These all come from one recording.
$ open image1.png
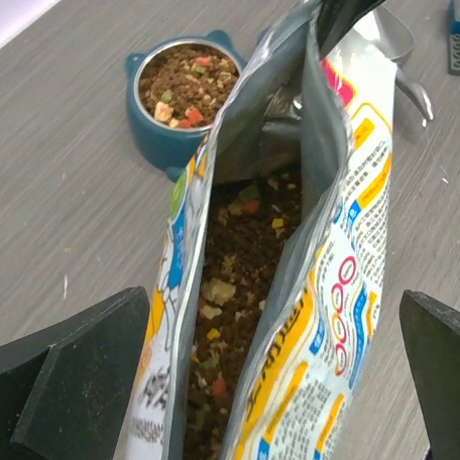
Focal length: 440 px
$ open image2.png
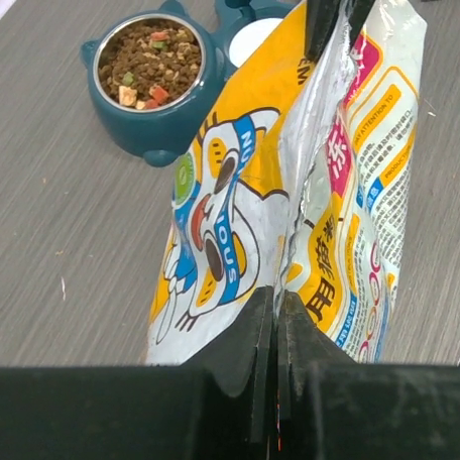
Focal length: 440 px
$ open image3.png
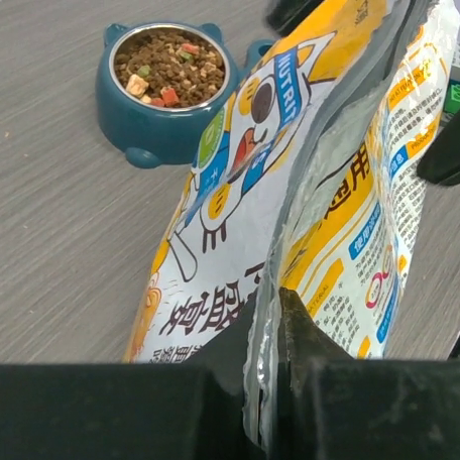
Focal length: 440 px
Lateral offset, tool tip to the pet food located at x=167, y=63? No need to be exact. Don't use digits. Eleven centimetres left.
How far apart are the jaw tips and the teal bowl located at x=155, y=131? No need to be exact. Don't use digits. Thirty-three centimetres.
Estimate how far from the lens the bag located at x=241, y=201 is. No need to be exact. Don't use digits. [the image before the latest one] Nineteen centimetres.
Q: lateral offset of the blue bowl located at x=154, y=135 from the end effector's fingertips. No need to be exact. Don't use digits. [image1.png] Thirteen centimetres left.
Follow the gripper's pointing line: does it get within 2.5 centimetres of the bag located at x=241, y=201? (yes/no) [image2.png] Yes.
